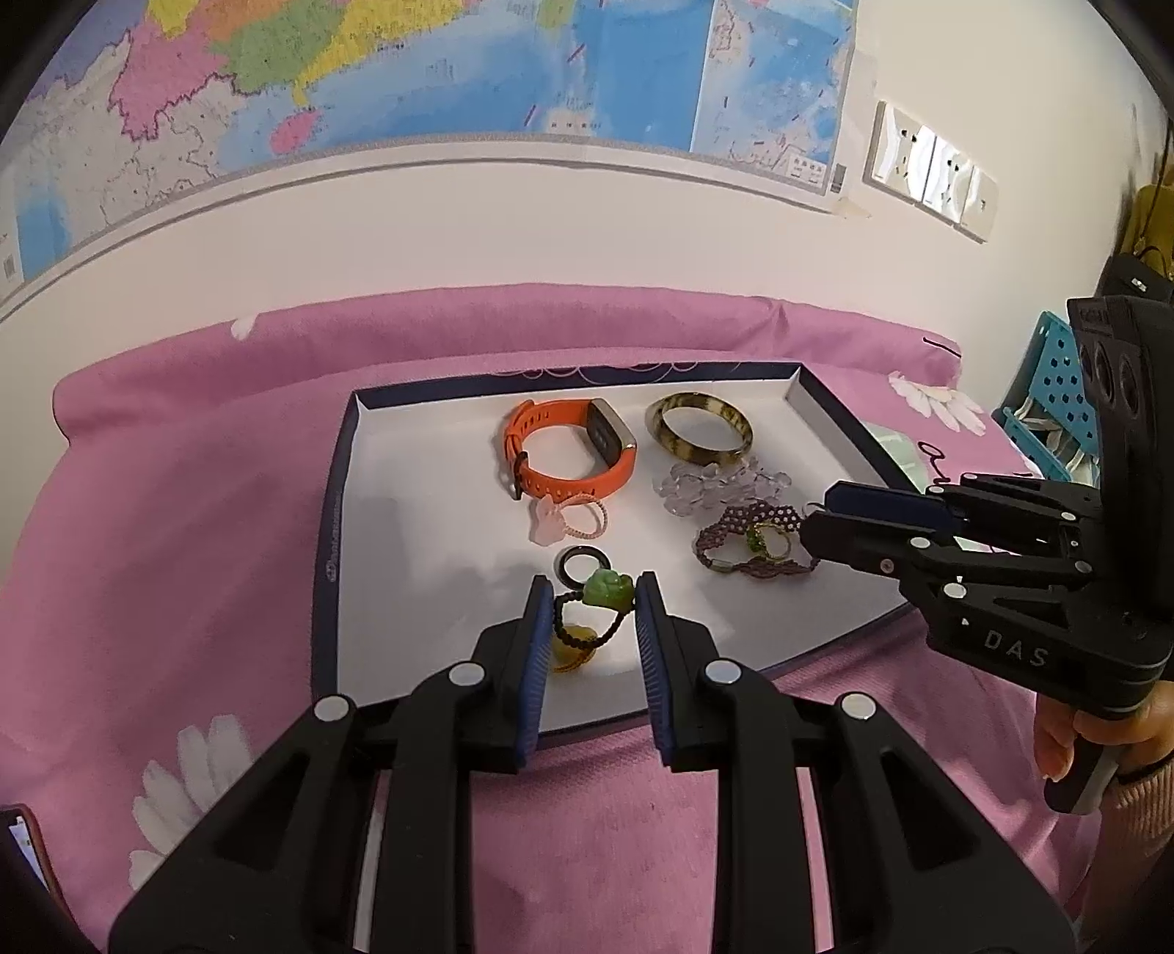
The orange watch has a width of 2.5 inches.
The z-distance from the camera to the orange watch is 9.3 inches.
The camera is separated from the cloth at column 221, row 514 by 7.0 inches.
